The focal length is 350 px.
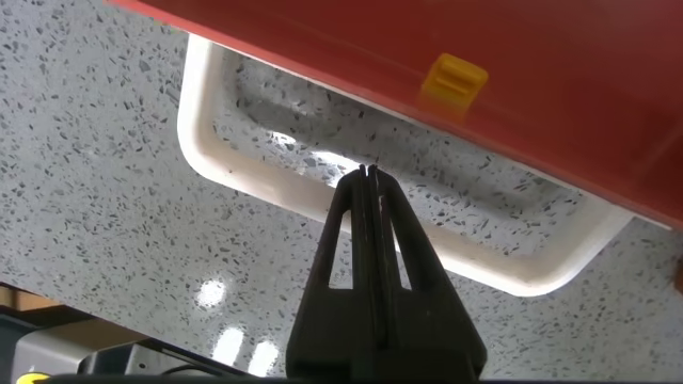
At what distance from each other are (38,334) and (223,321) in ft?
0.633

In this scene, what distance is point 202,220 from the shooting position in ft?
0.588

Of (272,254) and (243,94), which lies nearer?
(243,94)

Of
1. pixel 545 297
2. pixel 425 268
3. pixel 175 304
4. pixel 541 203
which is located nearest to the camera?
pixel 425 268

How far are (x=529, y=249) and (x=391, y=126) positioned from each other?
93mm

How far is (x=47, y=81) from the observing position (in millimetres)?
153

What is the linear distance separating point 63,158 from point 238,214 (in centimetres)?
9.1

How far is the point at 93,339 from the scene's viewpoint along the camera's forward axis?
29.6cm

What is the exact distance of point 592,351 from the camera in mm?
195

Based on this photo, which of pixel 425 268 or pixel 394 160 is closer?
pixel 425 268

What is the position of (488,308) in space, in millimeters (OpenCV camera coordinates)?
(81, 62, 188)

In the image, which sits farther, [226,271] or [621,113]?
[226,271]

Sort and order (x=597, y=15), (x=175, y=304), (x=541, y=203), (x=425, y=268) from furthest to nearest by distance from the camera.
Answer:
1. (x=175, y=304)
2. (x=541, y=203)
3. (x=597, y=15)
4. (x=425, y=268)

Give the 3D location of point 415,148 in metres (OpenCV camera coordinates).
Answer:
(0.033, -0.020, 0.151)

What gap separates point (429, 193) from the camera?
0.524ft

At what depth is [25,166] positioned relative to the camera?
17.5 centimetres

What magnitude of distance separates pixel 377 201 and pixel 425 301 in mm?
39

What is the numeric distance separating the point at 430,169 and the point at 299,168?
0.059m

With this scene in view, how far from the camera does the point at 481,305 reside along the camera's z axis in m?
0.187

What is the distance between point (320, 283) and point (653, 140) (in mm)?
148

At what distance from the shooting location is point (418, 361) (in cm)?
6.4

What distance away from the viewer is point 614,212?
5.93 inches

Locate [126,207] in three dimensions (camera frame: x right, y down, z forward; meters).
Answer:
(-0.111, 0.006, 0.180)
